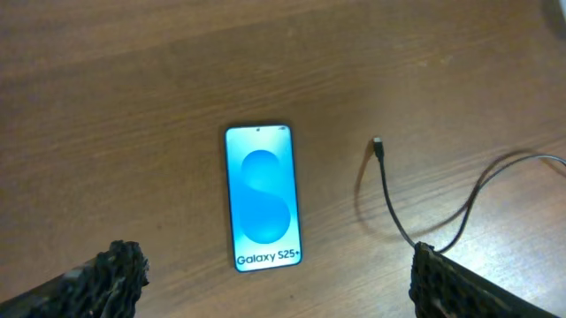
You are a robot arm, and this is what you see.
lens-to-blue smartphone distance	0.317 metres
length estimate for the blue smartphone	0.158 metres
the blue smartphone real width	0.074 metres
